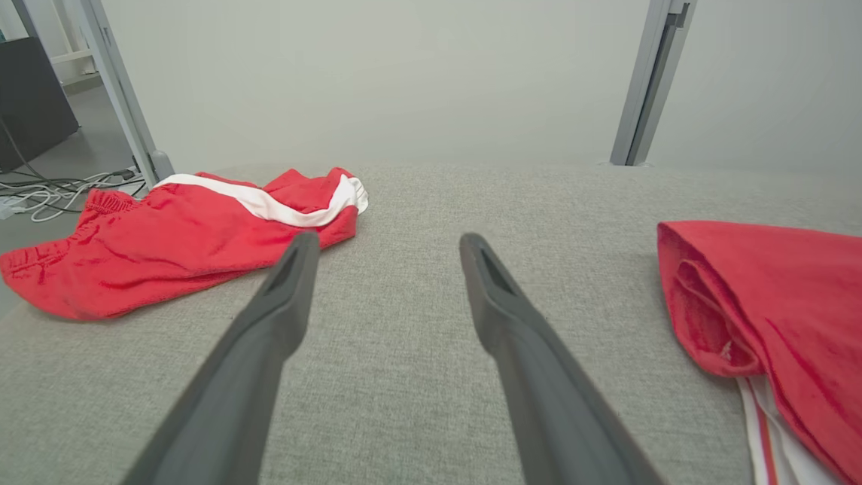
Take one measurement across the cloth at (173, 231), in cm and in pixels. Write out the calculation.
Actual size ≈ 26.5 cm
Edges: (7, 284), (351, 175)
Apparent size = √((351 − 7)² + (284 − 175)²) = 361 px
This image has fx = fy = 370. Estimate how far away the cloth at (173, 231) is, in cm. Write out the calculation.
Distance from the camera = focal length × actual size / apparent size = 370 × 26.5 / 361 = 27.2 cm
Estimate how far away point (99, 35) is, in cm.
72.6
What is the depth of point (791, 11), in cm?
50.2
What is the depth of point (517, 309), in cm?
7.7
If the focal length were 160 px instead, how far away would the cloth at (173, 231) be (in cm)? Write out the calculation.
Distance from the camera = focal length × actual size / apparent size = 160 × 26.5 / 361 = 11.7 cm
